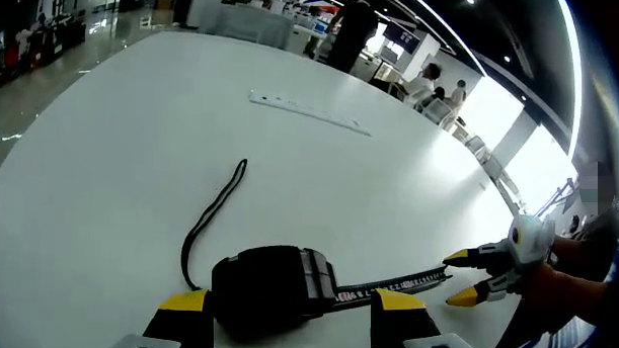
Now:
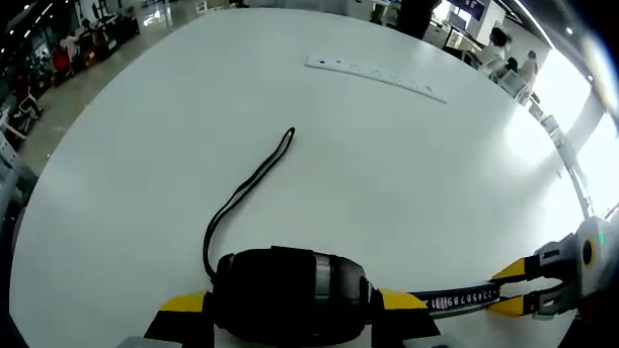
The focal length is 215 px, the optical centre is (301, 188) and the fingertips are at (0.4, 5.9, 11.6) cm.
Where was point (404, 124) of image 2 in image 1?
[336, 156]
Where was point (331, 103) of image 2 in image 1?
[274, 138]
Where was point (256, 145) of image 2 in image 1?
[206, 175]
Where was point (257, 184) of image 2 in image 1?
[220, 208]
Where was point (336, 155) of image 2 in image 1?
[283, 184]
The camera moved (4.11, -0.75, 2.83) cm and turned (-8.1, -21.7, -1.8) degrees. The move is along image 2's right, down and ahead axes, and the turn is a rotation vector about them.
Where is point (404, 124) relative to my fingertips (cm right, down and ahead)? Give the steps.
In image 1: (336, 156)
Lens distortion: too large to triangulate
Depth ≈ 27.2 cm
Right of the camera ≈ 14.7 cm
Down from the camera ≈ -9.1 cm
Offset = (right, down, depth) - fingertips = (14.7, -9.1, 27.2) - (0.4, 5.9, 11.6) = (14.3, -15.0, 15.6) cm
Would closing now pinch that exact spot? no
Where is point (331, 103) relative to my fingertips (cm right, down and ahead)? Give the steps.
In image 1: (274, 138)
Lens distortion: too large to triangulate
Depth ≈ 27.8 cm
Right of the camera ≈ 4.2 cm
Down from the camera ≈ -11.7 cm
Offset = (right, down, depth) - fingertips = (4.2, -11.7, 27.8) - (0.4, 5.9, 11.6) = (3.8, -17.6, 16.2) cm
Would closing now pinch that exact spot? no
